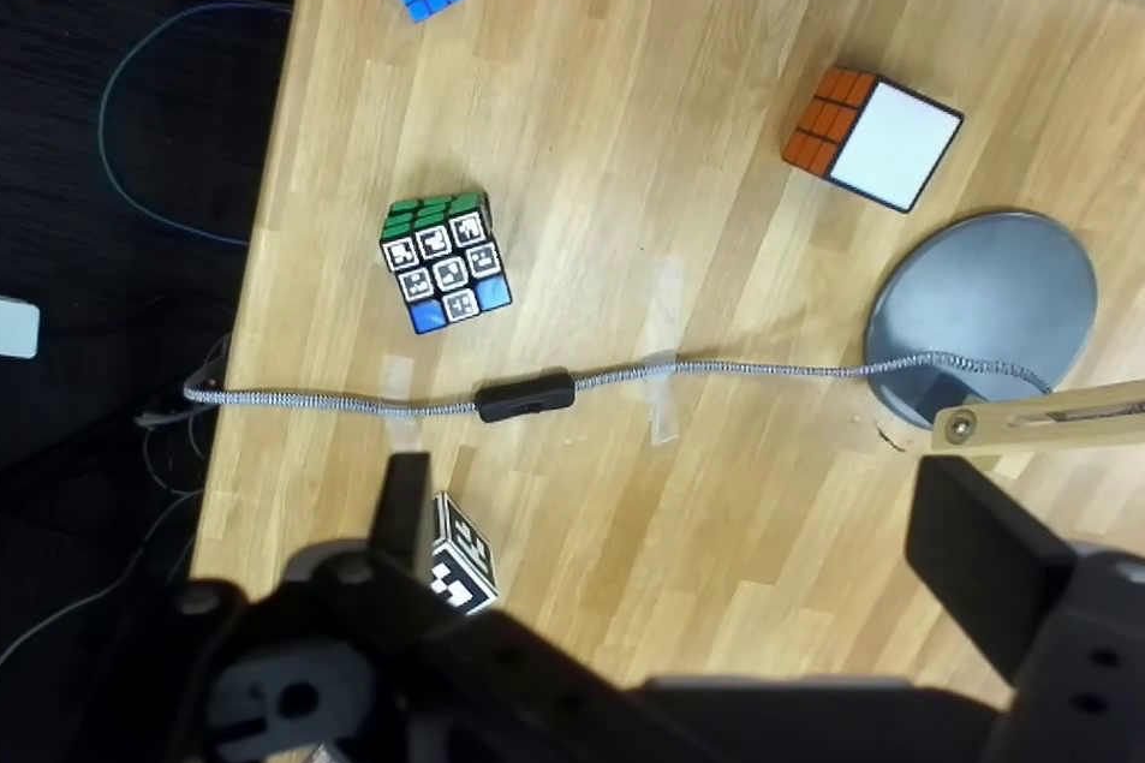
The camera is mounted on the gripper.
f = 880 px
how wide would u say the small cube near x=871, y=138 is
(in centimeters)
7.5cm.
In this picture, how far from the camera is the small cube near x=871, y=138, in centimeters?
44.9cm.
